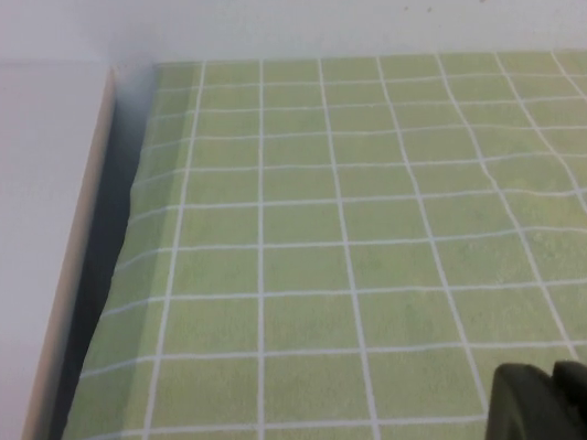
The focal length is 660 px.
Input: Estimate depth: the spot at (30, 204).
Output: 45.0 centimeters
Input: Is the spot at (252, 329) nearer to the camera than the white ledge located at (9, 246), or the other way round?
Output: the spot at (252, 329)
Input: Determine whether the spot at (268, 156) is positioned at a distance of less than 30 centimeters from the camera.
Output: no
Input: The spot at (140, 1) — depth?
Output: 59.4 centimeters
